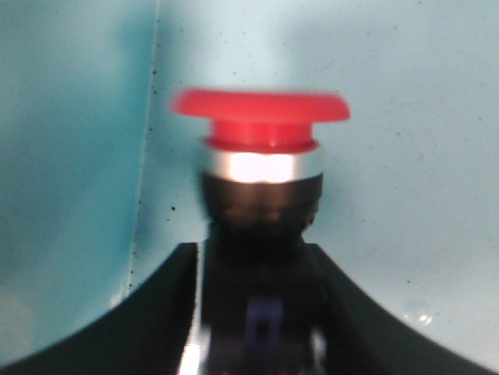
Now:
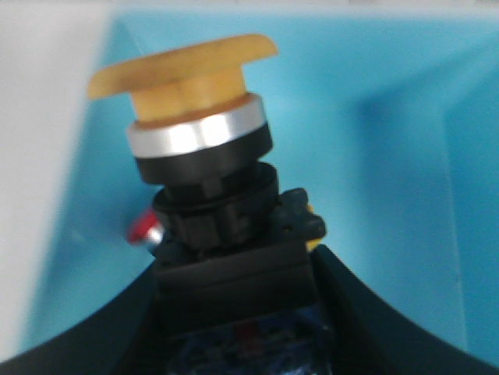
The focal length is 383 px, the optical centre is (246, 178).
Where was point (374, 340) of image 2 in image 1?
on the gripper
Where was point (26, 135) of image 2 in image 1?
out of view
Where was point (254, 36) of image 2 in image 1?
moved
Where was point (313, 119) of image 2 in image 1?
out of view
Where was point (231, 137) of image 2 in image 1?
moved
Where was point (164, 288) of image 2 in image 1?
on the gripper
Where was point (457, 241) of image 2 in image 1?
out of view
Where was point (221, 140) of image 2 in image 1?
moved
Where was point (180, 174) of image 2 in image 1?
moved
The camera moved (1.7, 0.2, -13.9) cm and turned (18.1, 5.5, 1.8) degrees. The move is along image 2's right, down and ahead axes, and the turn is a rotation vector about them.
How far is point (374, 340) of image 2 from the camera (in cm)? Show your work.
Same point in image 1: it moves with the camera, so can't triangulate
Depth by eye ≈ 6.8 cm
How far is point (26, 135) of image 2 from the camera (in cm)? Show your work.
Same point in image 1: out of view, so can't triangulate
Depth by eye ≈ 31.6 cm
